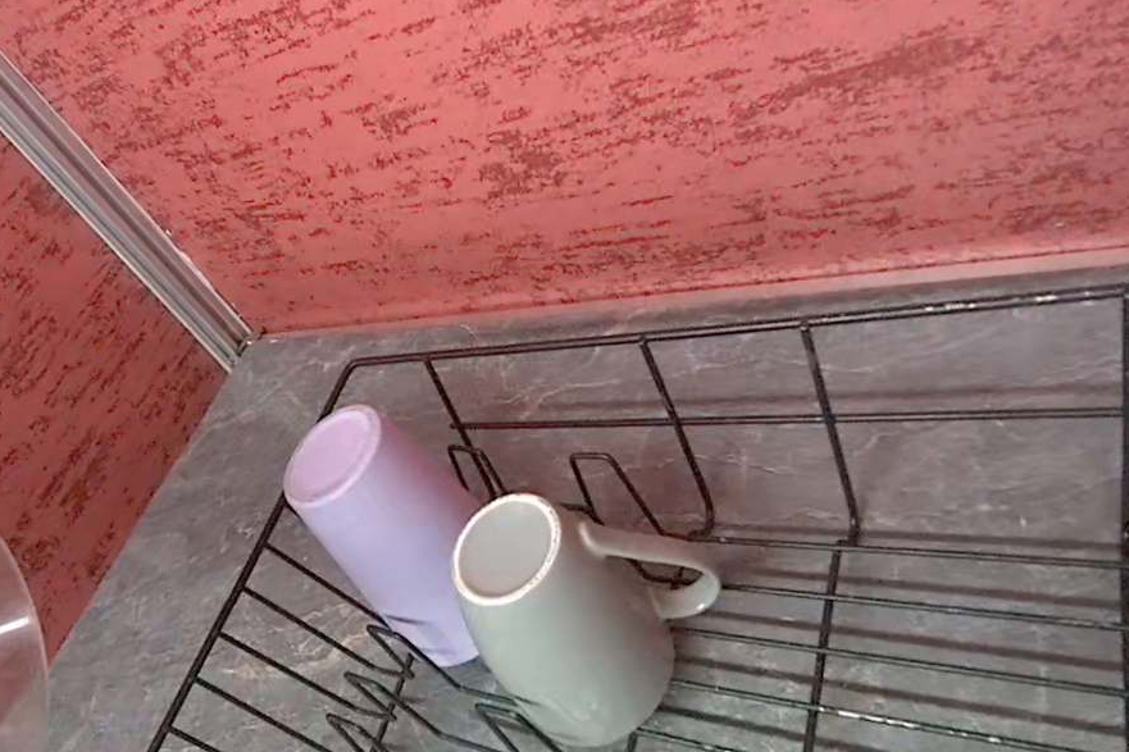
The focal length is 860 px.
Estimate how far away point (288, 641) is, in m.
0.598
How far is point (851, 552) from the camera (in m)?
0.432
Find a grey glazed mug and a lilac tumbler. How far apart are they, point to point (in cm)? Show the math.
Grey glazed mug: pixel (569, 618), depth ≈ 35.8 cm
Lilac tumbler: pixel (381, 501), depth ≈ 41.7 cm
Gap in the image plane ≈ 9.3 cm
Depth gap = 41.7 - 35.8 = 5.9 cm
Straight-line distance = √(gap in the image plane² + depth gap²) = √(9.3² + 5.9²) = 11.0 cm
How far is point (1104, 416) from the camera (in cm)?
40.9
